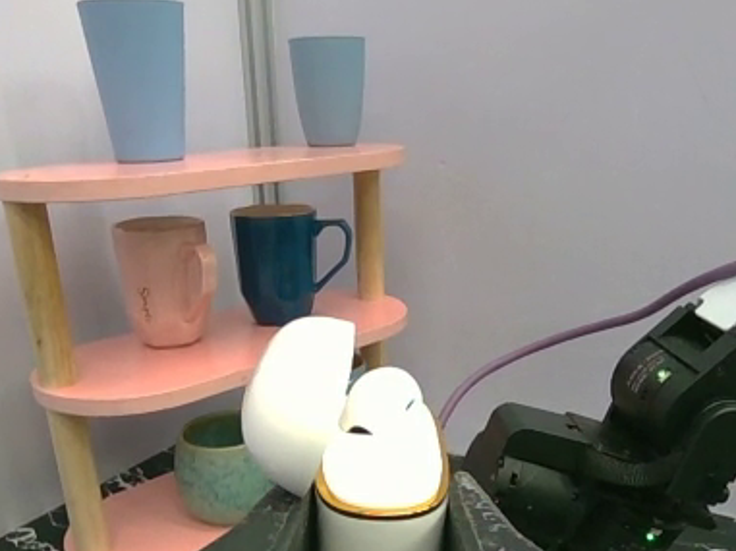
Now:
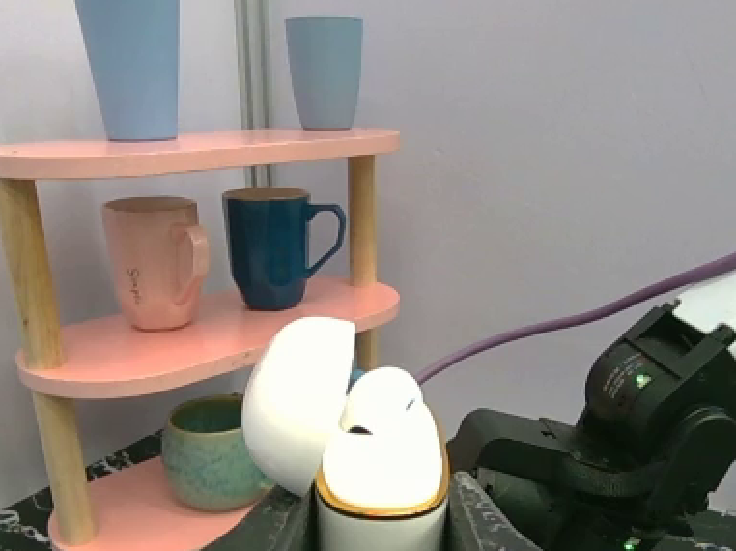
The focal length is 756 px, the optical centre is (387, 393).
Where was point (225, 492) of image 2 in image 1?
[237, 505]
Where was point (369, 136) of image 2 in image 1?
[374, 151]
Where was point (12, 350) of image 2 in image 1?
[26, 371]
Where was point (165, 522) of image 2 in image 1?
[178, 536]
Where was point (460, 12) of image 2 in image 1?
[461, 27]
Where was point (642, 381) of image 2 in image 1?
moved
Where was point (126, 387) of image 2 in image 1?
[138, 404]
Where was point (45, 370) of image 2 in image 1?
[58, 388]
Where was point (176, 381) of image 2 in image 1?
[187, 397]
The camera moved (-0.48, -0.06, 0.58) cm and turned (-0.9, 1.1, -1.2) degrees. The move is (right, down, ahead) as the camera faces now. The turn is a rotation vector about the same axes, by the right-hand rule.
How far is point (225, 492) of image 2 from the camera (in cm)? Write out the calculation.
Same point in image 1: (237, 505)
Lens distortion: small
Without the rotation = (237, 505) rotated by (0.9, -1.1, 1.2) degrees = (220, 490)
Disparity in x = 220 - 225 = -5 px, too small to triangulate
Depth ≈ 70.0 cm
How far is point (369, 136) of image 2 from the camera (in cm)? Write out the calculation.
Same point in image 1: (374, 151)
Lens distortion: small
Without the rotation = (374, 151) rotated by (0.9, -1.1, 1.2) degrees = (365, 137)
Disparity in x = 365 - 369 = -4 px, too small to triangulate
Depth ≈ 73.2 cm
